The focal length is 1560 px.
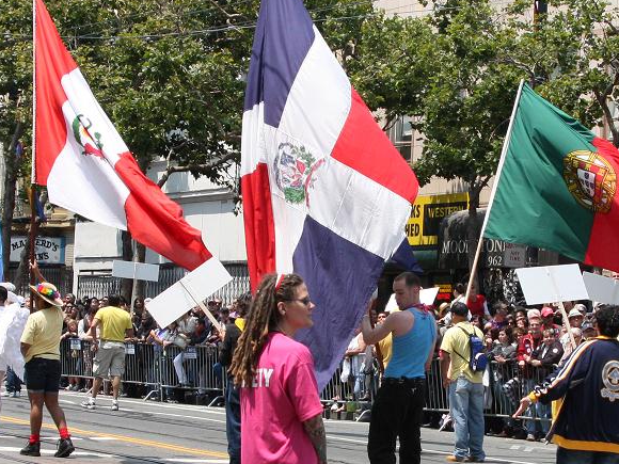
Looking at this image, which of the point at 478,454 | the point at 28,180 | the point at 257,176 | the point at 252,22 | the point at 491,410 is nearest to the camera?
the point at 257,176

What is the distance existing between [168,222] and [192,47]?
18.2m

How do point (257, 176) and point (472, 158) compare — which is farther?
point (472, 158)

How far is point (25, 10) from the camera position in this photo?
127 feet

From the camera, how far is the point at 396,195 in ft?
35.0

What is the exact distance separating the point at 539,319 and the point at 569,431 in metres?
11.7

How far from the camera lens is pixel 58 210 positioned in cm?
5117

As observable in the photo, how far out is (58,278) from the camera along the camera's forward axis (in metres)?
51.0

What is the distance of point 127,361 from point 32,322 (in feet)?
48.3

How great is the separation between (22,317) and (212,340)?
33.1 ft

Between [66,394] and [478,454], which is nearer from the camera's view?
[478,454]

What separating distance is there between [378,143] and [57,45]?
5.07 m

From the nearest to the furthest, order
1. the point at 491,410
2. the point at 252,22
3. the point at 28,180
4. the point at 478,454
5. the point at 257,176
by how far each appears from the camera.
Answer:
the point at 257,176 → the point at 478,454 → the point at 491,410 → the point at 252,22 → the point at 28,180

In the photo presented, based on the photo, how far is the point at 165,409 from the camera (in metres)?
25.0

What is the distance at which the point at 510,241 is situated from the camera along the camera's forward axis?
13041 millimetres

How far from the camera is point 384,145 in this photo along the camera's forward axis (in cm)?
1093

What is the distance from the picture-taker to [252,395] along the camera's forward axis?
6629mm

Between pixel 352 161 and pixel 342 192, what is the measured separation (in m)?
0.28

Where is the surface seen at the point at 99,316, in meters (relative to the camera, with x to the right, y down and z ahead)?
(-3.43, 1.39, 25.71)

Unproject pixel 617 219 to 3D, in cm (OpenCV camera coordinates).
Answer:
(267, -11, 1343)

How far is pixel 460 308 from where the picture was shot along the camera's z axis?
632 inches

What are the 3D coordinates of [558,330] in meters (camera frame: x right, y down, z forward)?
(3.31, 1.30, 20.54)

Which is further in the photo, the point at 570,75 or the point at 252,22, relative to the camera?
the point at 252,22
